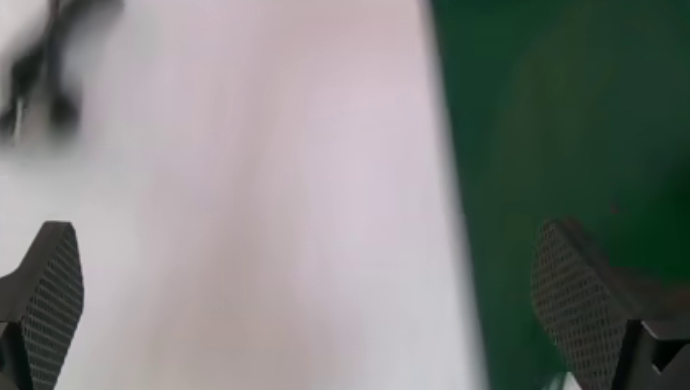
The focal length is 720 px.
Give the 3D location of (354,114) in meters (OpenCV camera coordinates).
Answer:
(0.005, -0.051, 0.457)

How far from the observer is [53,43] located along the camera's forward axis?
456 mm

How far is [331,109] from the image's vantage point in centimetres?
45.8

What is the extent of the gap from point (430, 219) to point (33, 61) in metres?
0.273

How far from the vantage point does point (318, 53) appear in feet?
1.571

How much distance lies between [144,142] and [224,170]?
5.6 cm

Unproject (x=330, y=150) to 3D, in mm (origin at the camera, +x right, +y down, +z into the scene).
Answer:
(-11, -27, 443)

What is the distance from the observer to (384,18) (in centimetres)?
49.6

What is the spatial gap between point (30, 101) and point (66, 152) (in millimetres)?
47

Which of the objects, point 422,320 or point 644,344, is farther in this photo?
point 422,320

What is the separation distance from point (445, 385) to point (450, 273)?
6.3 cm

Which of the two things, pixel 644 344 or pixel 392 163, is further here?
pixel 392 163

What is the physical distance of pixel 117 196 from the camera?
42.0 cm

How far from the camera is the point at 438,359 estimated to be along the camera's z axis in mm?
384

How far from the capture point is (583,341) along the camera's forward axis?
13.9cm

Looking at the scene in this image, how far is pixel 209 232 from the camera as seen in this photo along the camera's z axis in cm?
41.2
